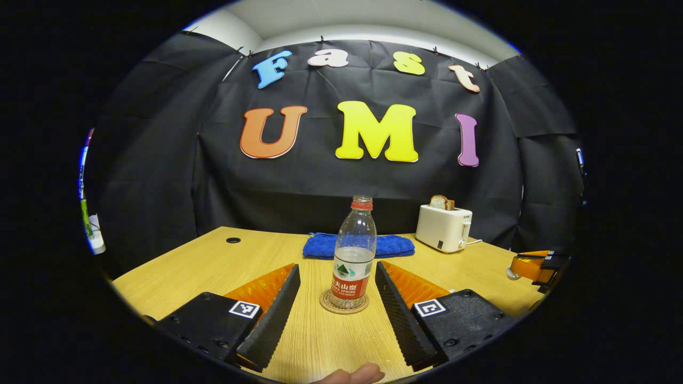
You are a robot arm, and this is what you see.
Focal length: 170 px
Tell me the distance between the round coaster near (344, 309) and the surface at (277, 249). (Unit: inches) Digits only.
12.2

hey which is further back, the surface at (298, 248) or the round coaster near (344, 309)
surface at (298, 248)

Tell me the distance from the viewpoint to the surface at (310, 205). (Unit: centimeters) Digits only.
61.1

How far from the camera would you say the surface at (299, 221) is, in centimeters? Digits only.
62.5

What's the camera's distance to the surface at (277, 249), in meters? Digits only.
0.456

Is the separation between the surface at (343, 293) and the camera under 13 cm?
No.

